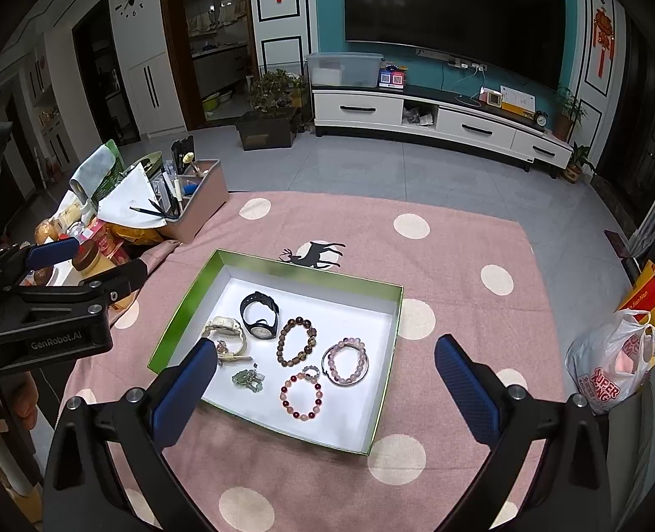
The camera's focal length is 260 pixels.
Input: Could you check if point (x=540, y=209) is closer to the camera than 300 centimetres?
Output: Yes
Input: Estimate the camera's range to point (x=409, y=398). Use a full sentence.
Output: The z-distance from the camera to point (x=409, y=398) is 29.2 centimetres.
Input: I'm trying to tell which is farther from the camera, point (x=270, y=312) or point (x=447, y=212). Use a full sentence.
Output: Of the pair point (x=270, y=312) and point (x=447, y=212), the one farther out is point (x=447, y=212).
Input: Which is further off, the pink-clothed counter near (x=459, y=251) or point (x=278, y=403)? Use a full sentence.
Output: Comparing how far the pink-clothed counter near (x=459, y=251) and point (x=278, y=403) are from the camera, the farther is the pink-clothed counter near (x=459, y=251).
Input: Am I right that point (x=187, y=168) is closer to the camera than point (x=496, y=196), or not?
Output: Yes
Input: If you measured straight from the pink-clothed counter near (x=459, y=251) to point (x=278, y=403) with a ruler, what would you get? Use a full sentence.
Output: As the crow flies, the pink-clothed counter near (x=459, y=251) to point (x=278, y=403) is 39.5 centimetres.
